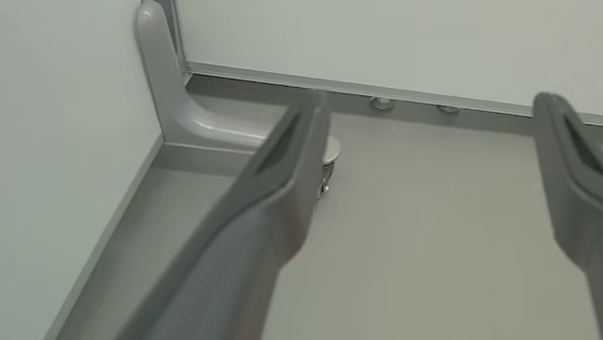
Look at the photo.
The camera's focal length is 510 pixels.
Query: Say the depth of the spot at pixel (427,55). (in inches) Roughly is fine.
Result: 26 in
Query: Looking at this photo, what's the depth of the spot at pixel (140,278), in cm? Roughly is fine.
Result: 63 cm
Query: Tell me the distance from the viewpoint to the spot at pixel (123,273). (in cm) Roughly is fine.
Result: 63 cm
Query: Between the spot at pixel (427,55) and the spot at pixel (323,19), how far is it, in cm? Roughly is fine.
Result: 15 cm
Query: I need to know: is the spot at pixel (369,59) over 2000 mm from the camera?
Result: no
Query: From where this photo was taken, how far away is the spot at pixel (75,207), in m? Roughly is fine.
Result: 0.50 m
